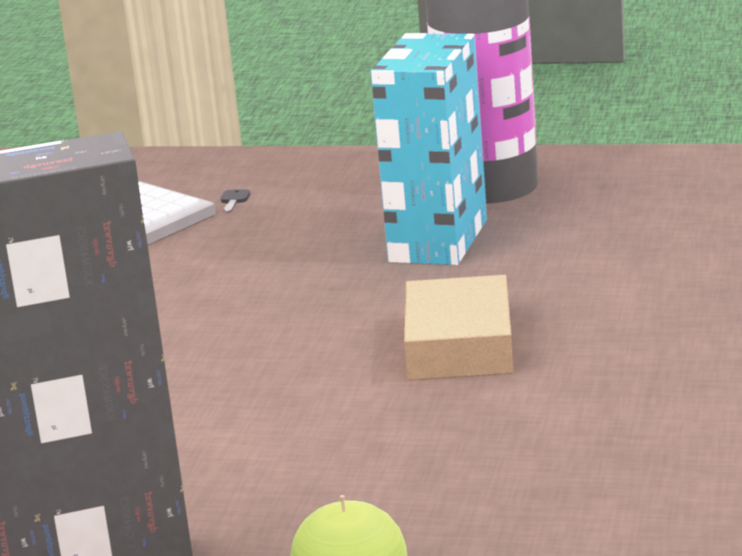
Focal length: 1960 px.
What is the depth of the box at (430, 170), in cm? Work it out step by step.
Actual span ≈ 19.1 cm
Edge pixels: (421, 34), (437, 263)
Apparent span = √((437 − 421)² + (263 − 34)²) = 230 px
Depth = focal length × actual span ÷ apparent span = 1960 × 19.1 ÷ 230 = 162.8 cm
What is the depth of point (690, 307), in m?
1.493
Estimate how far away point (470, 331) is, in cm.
141.4
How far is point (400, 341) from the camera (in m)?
1.483
